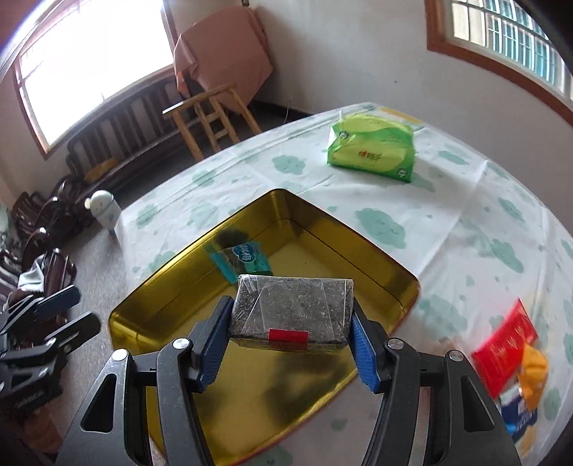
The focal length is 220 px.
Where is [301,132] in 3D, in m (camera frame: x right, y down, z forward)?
(0.029, -0.234, 0.423)

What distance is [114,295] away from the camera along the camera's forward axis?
1.01 m

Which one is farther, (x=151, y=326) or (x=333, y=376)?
(x=151, y=326)

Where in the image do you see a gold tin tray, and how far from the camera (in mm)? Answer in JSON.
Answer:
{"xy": [322, 251], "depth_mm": 233}

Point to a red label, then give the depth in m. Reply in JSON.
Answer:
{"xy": [288, 338], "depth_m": 0.095}

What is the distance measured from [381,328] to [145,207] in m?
0.42

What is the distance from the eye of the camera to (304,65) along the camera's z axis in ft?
4.42

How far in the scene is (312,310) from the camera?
10.3cm

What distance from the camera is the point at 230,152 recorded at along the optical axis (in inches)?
16.16

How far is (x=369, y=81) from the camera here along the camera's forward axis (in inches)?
40.60

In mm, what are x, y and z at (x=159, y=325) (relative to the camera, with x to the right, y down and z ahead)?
(-141, 91, 202)

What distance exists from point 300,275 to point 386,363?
15.6 centimetres

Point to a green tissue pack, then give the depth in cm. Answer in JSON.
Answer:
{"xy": [372, 151], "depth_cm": 27.7}

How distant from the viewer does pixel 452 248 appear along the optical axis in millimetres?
207

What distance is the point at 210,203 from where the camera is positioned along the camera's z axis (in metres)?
0.32

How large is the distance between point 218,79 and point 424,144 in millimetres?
1890

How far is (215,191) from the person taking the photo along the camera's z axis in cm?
33.5

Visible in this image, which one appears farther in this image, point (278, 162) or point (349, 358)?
point (278, 162)

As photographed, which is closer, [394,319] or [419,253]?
[394,319]

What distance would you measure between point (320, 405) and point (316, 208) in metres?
0.16
